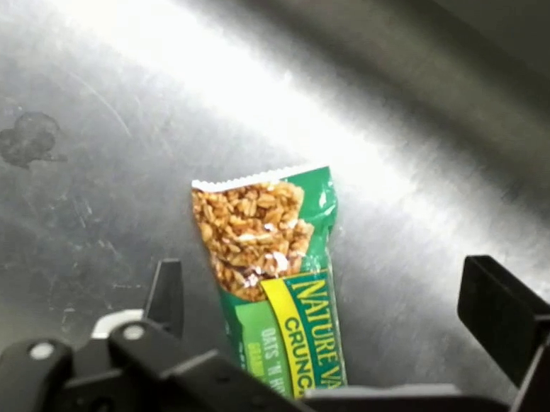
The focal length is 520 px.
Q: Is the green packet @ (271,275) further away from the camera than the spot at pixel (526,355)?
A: Yep.
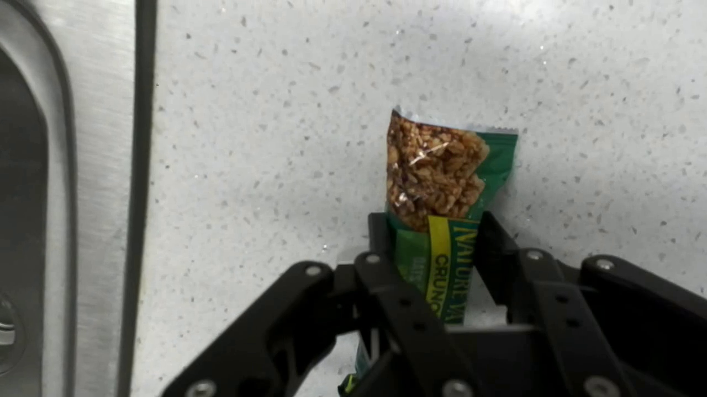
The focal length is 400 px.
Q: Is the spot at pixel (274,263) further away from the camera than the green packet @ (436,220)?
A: Yep.
